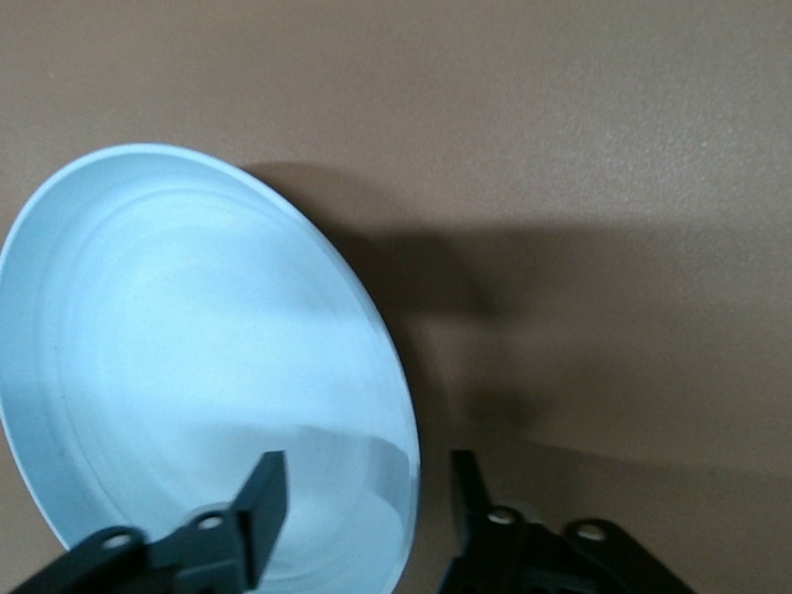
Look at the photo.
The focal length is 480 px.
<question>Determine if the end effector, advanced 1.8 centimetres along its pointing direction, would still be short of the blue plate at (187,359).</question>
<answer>yes</answer>
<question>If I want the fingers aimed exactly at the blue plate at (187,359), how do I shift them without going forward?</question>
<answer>7.6 centimetres left / 3.1 centimetres up</answer>
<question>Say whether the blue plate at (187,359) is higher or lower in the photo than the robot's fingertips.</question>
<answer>higher</answer>
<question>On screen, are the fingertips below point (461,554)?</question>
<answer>no</answer>
